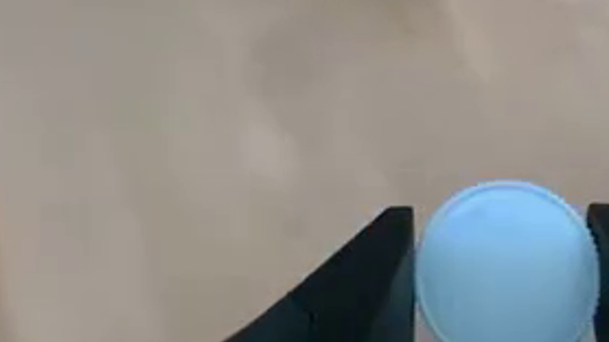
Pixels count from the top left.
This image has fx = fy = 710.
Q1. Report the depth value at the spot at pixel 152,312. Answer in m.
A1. 0.269 m

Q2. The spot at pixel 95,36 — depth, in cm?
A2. 28.3 cm

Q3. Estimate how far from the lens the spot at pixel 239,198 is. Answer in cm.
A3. 27.4 cm

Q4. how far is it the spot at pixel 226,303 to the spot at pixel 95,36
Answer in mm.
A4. 113 mm

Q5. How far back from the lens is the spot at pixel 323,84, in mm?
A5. 279 mm

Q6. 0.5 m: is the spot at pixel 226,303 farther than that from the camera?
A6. No

